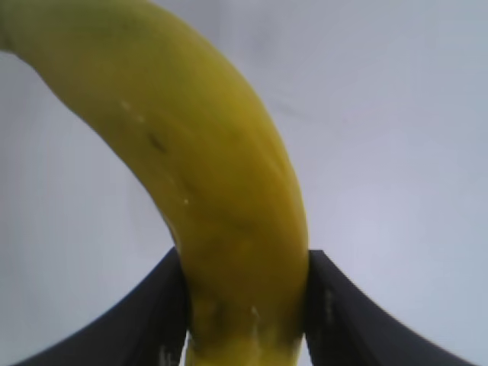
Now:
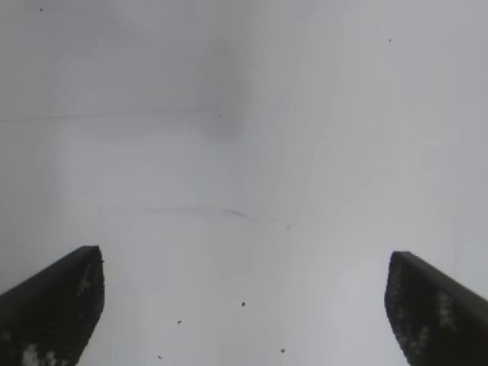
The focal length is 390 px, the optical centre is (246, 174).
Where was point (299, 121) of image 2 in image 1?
[372, 26]
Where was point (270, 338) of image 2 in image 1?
hidden
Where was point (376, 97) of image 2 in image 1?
out of view
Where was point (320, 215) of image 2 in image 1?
[375, 134]
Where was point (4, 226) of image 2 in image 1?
[33, 97]
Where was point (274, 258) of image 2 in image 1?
[318, 174]
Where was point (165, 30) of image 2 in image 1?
out of view
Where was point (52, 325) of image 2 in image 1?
on the gripper
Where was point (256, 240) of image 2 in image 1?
[302, 151]
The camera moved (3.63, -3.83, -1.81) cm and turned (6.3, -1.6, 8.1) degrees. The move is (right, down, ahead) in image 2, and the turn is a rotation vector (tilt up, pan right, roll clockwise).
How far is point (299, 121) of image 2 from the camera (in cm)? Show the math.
In image 1: (372, 26)
Lens distortion: small
Without the rotation = (372, 26) rotated by (-6.3, 1.6, -8.1) degrees = (361, 56)
Shift in y = 56 - 121 = -65 px
Pixels from centre = 56 - 174 = -118 px
Depth = (focal length * move down - pixels from centre * move ahead) / shift = (390 * (-3.83) - (-118) * (-1.81)) / (-65) = (-1493.7 - 213.58) / (-65) = -1707.28 / (-65) = 26.3 cm
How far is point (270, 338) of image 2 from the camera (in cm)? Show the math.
In image 1: hidden, so can't triangulate
Estimated depth ≈ 27.8 cm
